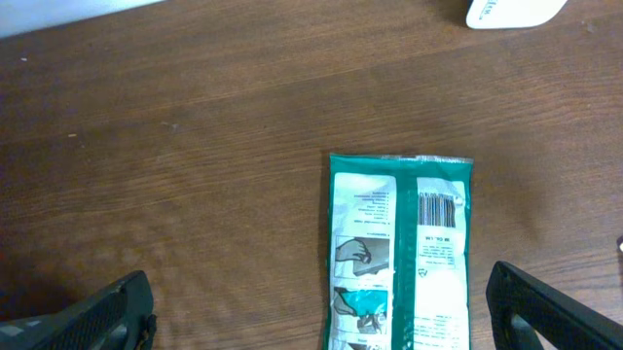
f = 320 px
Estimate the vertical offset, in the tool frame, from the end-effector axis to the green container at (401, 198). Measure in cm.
Down 8.3 cm.
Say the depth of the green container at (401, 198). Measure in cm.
30.7 cm.
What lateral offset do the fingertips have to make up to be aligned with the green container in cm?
Right 8.7 cm.
